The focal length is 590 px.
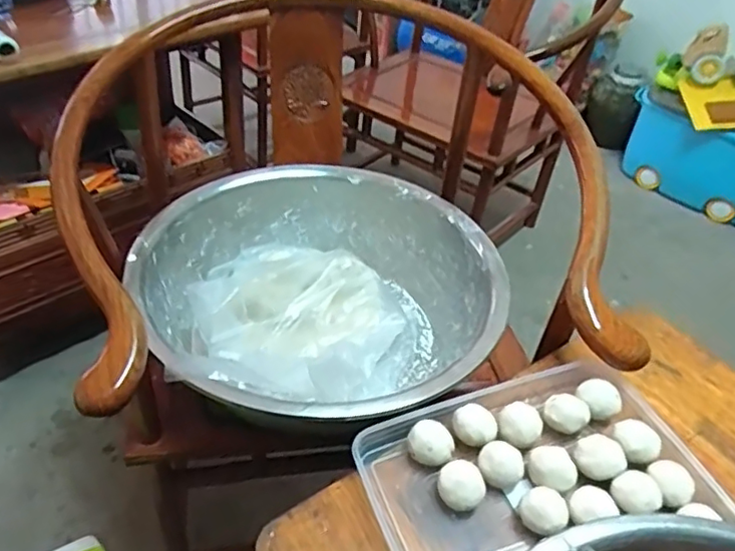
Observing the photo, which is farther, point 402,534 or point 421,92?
point 421,92

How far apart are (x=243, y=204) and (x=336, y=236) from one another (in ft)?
0.565

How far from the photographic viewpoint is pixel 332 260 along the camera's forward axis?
2.873 feet

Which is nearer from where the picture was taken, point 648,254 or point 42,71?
point 42,71

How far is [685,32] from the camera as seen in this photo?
2223mm

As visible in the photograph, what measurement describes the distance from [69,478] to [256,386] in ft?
2.354

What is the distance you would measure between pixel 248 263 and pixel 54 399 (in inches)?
26.12

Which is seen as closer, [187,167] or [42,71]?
[42,71]

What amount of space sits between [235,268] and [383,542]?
46.1 cm

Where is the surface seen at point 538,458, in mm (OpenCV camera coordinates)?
(167, 180, 606)

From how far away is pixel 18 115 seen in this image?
104.7 cm

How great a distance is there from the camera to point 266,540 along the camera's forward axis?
55.5 cm

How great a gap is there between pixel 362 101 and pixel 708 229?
1.148m

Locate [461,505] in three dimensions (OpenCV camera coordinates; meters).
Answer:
(0.086, 0.215, 0.567)

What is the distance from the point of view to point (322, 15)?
86.9cm

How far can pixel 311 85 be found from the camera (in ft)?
3.102

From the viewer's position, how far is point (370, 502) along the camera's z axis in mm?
583

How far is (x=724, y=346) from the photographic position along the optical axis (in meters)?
1.554

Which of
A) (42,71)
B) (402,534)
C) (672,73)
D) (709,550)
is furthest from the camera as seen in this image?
(672,73)

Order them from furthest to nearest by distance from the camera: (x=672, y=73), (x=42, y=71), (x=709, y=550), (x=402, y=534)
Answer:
(x=672, y=73), (x=42, y=71), (x=402, y=534), (x=709, y=550)

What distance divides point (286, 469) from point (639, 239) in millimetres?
1382

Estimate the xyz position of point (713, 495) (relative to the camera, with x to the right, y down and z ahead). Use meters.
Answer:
(0.331, 0.212, 0.612)

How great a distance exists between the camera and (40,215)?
1.053m
